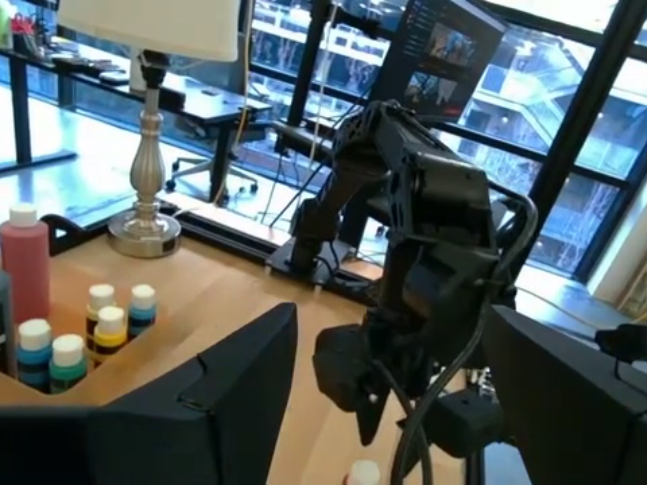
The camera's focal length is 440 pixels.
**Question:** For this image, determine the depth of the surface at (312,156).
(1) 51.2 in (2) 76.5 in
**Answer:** (1) 51.2 in

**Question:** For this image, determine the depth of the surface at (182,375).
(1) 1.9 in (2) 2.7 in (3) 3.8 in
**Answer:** (2) 2.7 in

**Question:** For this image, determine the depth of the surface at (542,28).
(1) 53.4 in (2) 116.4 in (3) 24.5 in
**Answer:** (2) 116.4 in

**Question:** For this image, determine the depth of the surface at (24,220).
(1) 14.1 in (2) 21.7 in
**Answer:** (2) 21.7 in

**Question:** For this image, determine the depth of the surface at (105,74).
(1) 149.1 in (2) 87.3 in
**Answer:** (2) 87.3 in

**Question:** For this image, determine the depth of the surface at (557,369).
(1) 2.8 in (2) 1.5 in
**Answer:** (1) 2.8 in

